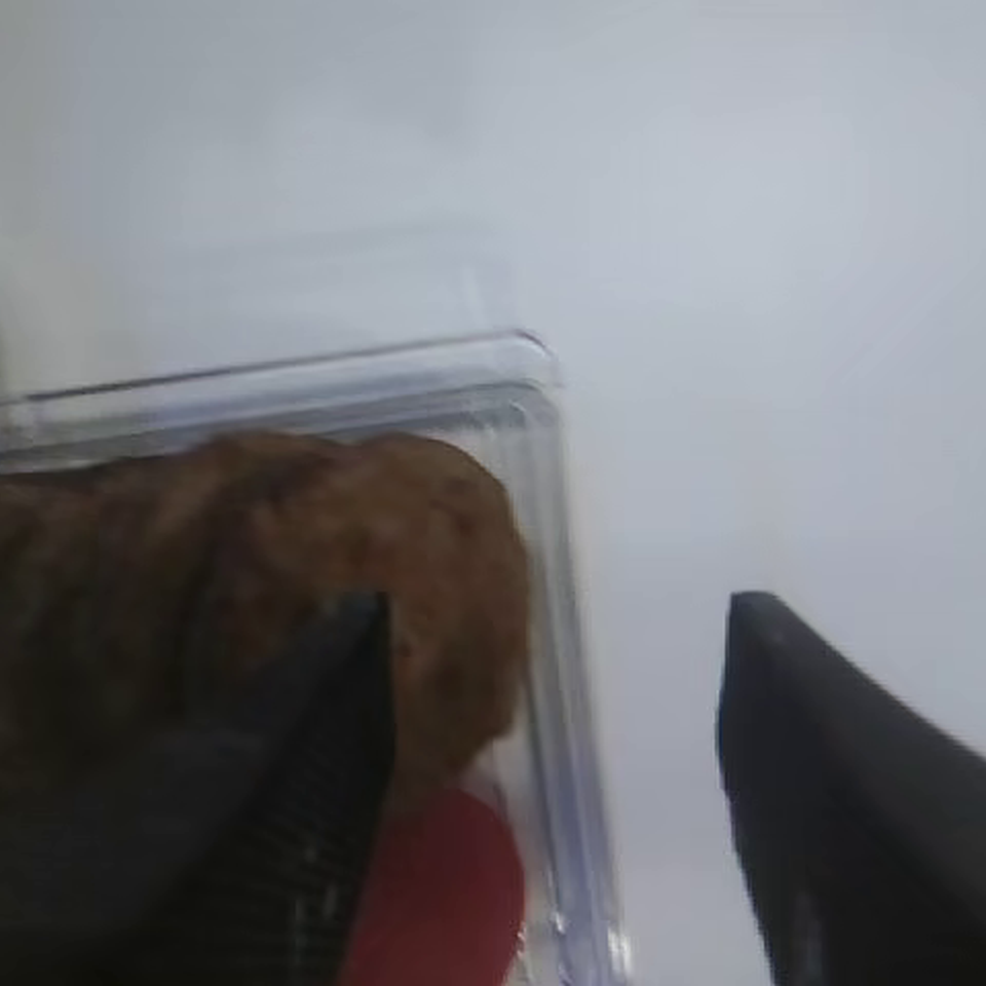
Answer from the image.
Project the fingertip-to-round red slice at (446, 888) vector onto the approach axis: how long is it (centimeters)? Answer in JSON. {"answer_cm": 9.5}
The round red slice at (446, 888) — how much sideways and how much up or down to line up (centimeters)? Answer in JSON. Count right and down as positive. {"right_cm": -2.9, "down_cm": 12.8}
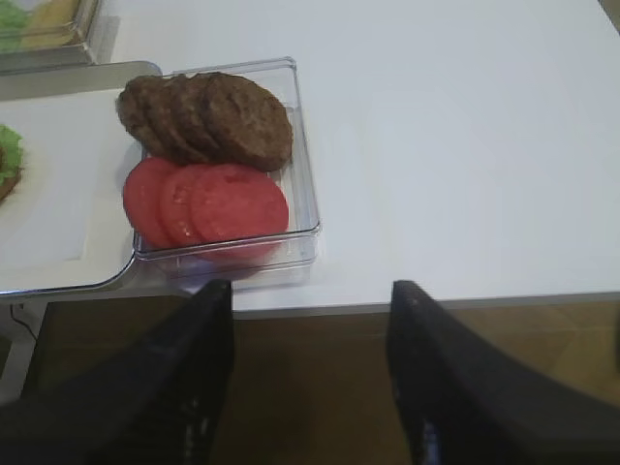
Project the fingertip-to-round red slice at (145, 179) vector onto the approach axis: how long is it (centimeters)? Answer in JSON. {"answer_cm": 23.0}
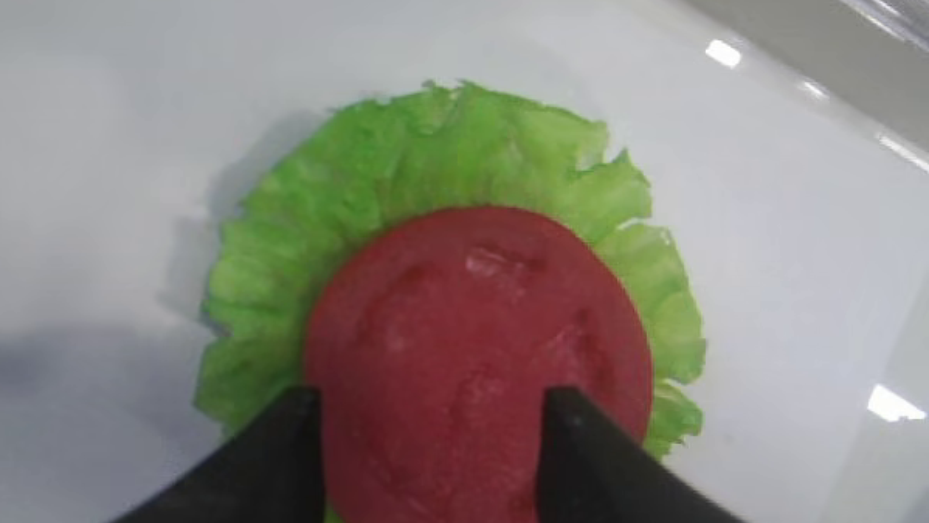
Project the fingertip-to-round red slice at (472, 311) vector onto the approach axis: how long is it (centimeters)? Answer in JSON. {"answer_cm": 3.5}
